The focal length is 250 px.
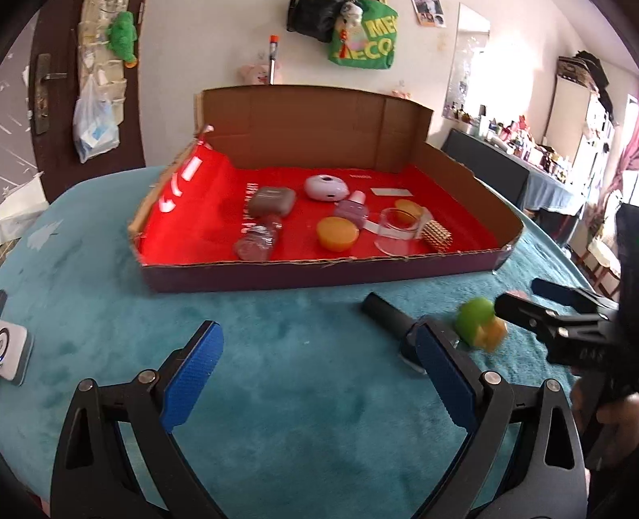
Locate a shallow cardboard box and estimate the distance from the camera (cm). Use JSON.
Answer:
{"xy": [279, 276], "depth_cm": 17.3}

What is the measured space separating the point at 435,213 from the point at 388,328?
223mm

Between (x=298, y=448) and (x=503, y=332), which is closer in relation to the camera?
(x=298, y=448)

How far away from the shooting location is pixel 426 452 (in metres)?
0.105

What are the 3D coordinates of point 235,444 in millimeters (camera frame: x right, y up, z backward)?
(-46, -102, -103)

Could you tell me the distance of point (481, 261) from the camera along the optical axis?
21.1cm

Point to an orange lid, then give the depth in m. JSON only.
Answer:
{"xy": [337, 234], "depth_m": 0.224}

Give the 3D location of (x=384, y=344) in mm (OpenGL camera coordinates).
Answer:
(46, -61, -165)

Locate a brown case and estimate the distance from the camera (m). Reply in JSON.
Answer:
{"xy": [272, 201], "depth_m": 0.256}

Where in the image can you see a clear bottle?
(257, 242)

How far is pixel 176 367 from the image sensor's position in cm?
7.1

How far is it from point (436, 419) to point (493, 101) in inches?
78.44

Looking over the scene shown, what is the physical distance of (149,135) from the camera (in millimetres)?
991

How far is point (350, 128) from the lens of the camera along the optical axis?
1.158 feet

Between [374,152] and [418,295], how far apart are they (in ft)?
0.914

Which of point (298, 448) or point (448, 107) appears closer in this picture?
point (298, 448)

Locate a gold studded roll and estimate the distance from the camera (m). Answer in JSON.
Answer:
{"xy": [437, 235], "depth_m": 0.243}

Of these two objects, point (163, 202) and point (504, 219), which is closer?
point (163, 202)

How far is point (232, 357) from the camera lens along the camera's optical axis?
5.73 inches

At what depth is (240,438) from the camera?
0.348ft

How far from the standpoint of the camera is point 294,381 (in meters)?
0.139

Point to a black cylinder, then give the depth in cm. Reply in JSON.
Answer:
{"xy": [386, 314], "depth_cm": 17.1}

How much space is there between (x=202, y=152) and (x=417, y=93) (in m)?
1.366
